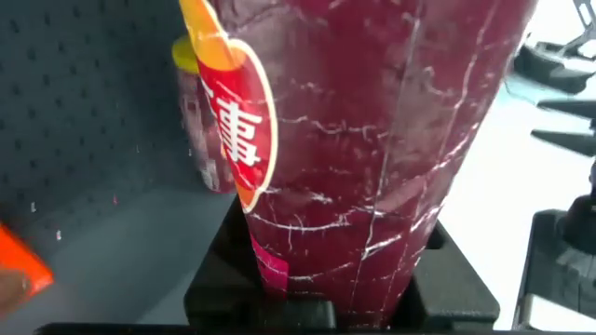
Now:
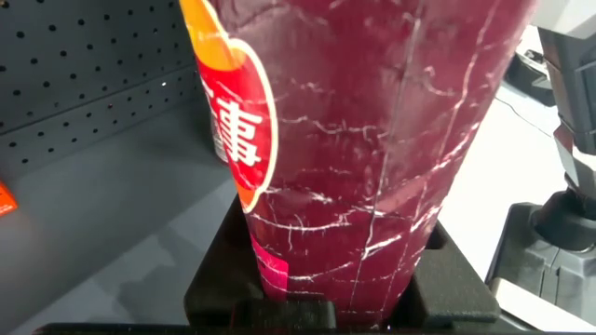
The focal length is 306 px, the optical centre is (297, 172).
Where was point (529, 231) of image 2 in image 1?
[557, 240]
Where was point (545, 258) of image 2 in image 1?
[579, 268]
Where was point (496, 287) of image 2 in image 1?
[530, 304]
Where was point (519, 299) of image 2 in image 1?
[554, 317]
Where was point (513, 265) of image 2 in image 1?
[545, 279]
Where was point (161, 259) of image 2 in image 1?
[183, 314]
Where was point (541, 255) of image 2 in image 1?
[574, 266]
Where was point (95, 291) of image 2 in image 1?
out of view
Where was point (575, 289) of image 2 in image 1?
out of view
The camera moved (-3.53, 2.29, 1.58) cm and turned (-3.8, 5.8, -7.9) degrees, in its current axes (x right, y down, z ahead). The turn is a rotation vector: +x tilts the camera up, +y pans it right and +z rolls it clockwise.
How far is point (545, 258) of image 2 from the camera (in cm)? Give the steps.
Same point in image 1: (579, 268)
Lens distortion: small
Without the rotation = (579, 268) rotated by (3.8, -5.8, 7.9) degrees = (509, 272)
Shift in x = 509 - 545 = -36 px
Pixels from centre = 509 - 297 = 212 px
Depth = (focal length · move right - pixels from centre · move ahead) / shift = (306 · (-3.53) - 212 · 1.58) / (-36) = (-1080.18 - 334.96) / (-36) = -1415.14 / (-36) = 39.3 cm
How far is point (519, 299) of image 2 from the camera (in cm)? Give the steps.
Same point in image 1: (554, 317)
Lens distortion: small
Without the rotation = (554, 317) rotated by (3.8, -5.8, 7.9) degrees = (480, 312)
Shift in x = 480 - 519 = -39 px
Pixels from centre = 480 - 297 = 183 px
Depth = (focal length · move right - pixels from centre · move ahead) / shift = (306 · (-3.53) - 183 · 1.58) / (-39) = (-1080.18 - 289.14) / (-39) = -1369.32 / (-39) = 35.1 cm
